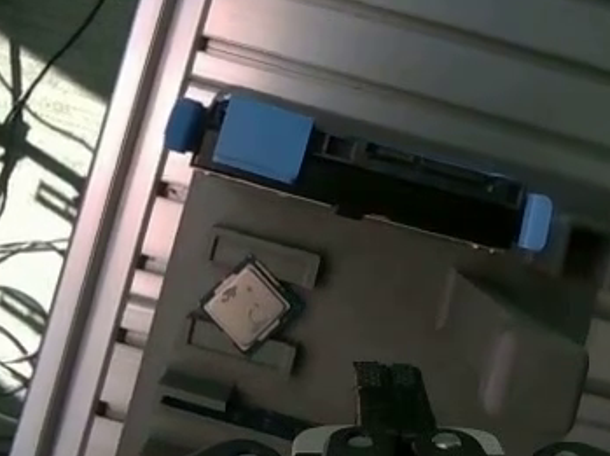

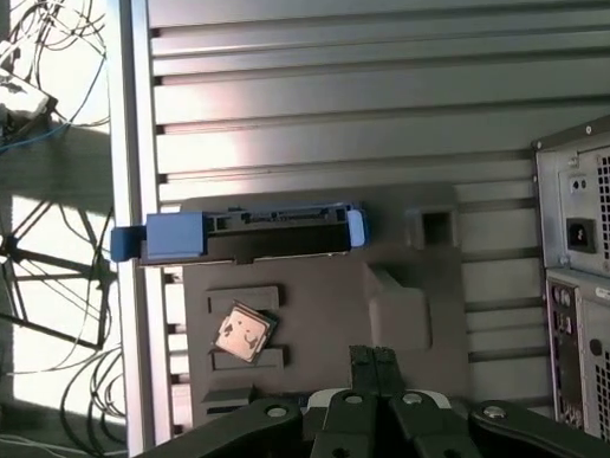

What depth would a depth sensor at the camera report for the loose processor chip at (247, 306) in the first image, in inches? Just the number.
13.5

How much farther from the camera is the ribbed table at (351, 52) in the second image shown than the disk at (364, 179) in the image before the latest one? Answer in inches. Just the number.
6.7

